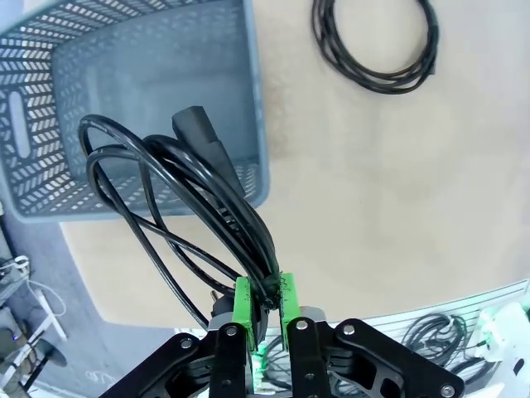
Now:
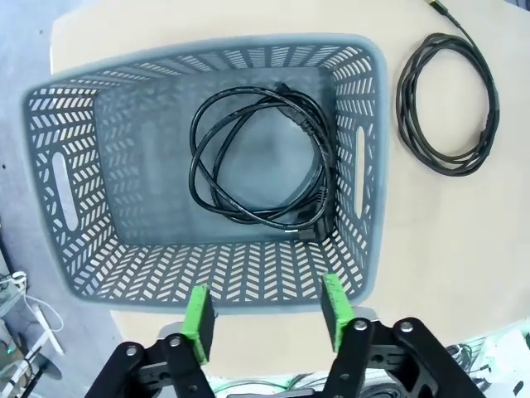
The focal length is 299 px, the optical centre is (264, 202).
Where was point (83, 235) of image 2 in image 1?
[34, 163]
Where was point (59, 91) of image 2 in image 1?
[17, 42]
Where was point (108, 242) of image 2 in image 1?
[59, 176]
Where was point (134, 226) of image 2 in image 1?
[83, 163]
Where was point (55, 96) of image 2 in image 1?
[16, 47]
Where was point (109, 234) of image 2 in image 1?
[62, 169]
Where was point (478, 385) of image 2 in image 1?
[476, 365]
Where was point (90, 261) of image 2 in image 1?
[39, 188]
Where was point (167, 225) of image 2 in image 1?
[109, 158]
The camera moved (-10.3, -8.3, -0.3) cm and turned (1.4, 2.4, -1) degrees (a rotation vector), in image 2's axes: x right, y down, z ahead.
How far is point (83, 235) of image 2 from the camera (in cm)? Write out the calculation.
Match in image 1: (34, 163)
Lens distortion: too large to triangulate
Depth ≈ 28.9 cm
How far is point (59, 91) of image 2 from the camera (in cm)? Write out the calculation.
Match in image 1: (17, 42)
Lens distortion: too large to triangulate
Depth ≈ 22.7 cm
